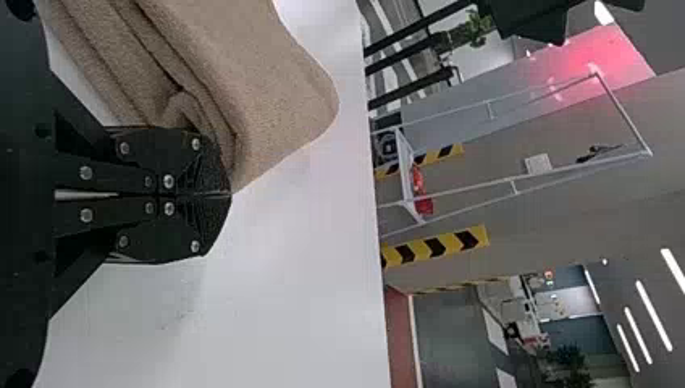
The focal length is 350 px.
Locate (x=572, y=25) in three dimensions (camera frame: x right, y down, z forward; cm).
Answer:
(370.3, -275.7, 571.8)

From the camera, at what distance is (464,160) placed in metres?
2.250

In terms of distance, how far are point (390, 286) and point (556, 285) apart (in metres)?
11.120

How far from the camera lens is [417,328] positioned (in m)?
2.971

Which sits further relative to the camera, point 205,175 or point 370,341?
point 370,341

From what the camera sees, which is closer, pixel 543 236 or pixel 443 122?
pixel 543 236

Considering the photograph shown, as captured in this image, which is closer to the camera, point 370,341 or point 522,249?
point 370,341

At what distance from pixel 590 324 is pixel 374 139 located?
12635 millimetres

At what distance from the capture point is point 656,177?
166.4 cm

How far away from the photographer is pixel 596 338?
11277 mm

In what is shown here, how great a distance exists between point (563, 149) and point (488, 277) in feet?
3.356

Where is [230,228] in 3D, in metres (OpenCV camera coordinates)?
(-0.084, 0.026, 0.251)

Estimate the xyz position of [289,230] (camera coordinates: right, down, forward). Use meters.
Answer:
(-0.052, 0.034, 0.318)

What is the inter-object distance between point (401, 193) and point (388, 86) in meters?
2.571

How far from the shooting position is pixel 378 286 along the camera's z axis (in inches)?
17.45

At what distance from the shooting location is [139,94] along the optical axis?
0.676ft

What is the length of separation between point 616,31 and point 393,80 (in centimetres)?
299.3

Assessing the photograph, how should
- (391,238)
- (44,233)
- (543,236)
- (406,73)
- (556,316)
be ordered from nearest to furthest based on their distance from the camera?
(44,233) → (543,236) → (391,238) → (406,73) → (556,316)

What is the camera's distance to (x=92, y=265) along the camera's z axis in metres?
0.136

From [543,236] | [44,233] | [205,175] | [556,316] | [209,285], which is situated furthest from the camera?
[556,316]

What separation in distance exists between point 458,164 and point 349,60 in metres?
1.797

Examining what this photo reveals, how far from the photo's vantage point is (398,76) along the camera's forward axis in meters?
5.307

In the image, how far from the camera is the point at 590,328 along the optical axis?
11426 mm
